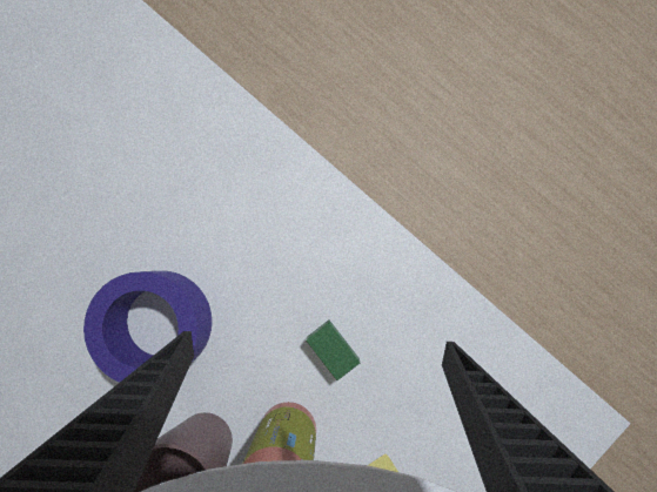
1. Find the distance between the surface at (x=304, y=432) and the camera. Use cm.
Around 36.9 cm.
2. If I'm looking through this camera, how far away is the block located at (x=333, y=350)? Use cm.
I'd say 40.2 cm.
3. If I drew a straight line from the block located at (x=333, y=350) to the surface at (x=304, y=432), how long would it be? Use cm.
Roughly 8.2 cm.
4. depth of the surface at (x=155, y=99)
Use cm.
Somewhere near 44.0 cm.
5. Who's closer to the camera, the surface at (x=631, y=5) or the surface at (x=24, y=446)?
Looks like the surface at (x=24, y=446).
6. How much more depth does the surface at (x=601, y=174) have than the surface at (x=18, y=183)? Use cm.
Roughly 92.7 cm.
